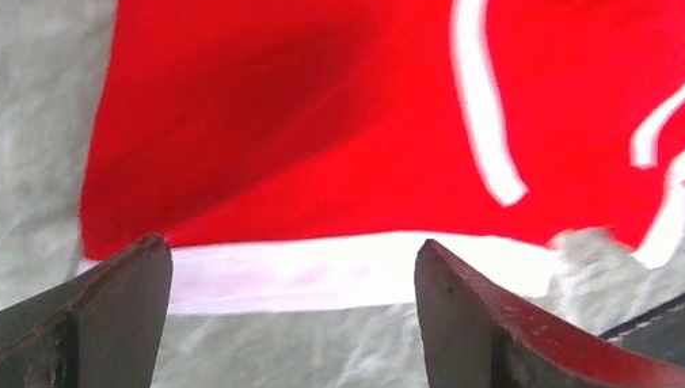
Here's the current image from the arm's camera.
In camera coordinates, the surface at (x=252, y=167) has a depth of 182mm.
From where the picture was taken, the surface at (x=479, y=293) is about 104mm away.
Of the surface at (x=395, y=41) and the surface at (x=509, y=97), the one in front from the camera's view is the surface at (x=395, y=41).
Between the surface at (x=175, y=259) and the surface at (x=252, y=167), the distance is 39mm.
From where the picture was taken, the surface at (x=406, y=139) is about 203mm away.
